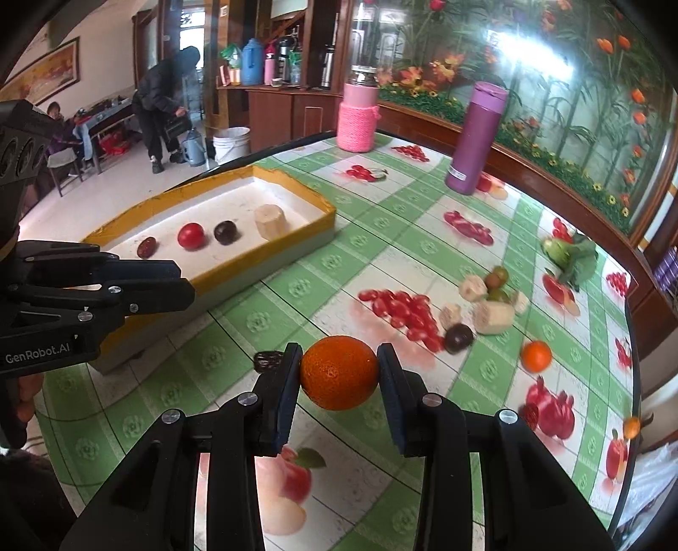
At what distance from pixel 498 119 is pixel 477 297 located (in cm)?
31.8

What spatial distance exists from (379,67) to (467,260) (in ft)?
4.362

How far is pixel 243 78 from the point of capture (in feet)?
4.198

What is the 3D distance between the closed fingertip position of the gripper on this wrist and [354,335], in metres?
0.092

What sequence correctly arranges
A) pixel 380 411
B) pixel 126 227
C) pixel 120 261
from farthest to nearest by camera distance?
1. pixel 126 227
2. pixel 380 411
3. pixel 120 261

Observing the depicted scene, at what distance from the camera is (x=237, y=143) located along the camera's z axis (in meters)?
1.590

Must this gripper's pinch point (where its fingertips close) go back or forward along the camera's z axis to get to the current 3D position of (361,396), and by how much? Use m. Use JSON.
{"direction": "back", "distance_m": 0.028}

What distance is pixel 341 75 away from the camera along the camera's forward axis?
111.0 cm

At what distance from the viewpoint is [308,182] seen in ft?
1.248

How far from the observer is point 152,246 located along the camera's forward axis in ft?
0.813

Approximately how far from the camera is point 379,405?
18.1 centimetres

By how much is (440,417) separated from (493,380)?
18.0 centimetres

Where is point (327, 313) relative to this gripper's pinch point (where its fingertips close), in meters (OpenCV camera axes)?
(-0.010, -0.009, 0.102)

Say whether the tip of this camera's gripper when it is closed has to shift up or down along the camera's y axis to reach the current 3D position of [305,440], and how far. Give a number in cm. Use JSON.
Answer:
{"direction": "down", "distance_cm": 7.3}

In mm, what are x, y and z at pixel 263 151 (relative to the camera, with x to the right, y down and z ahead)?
(-140, -249, 437)

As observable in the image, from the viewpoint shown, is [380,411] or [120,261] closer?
[120,261]

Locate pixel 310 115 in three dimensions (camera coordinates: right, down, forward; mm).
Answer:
(-151, -967, 1282)

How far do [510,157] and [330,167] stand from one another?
37.95 inches

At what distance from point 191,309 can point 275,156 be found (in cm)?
35.8

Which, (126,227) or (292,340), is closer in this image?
(292,340)

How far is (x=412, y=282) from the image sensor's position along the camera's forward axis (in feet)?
0.872

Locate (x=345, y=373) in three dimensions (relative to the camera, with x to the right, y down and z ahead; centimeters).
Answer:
(0.3, 3.6, 10.0)

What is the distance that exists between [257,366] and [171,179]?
235.3 cm

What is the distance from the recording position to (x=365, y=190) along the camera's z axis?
38.1cm

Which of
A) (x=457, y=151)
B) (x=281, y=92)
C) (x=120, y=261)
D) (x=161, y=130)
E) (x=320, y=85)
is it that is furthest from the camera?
(x=161, y=130)

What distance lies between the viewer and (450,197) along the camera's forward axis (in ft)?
1.343

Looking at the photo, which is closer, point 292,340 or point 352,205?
point 292,340
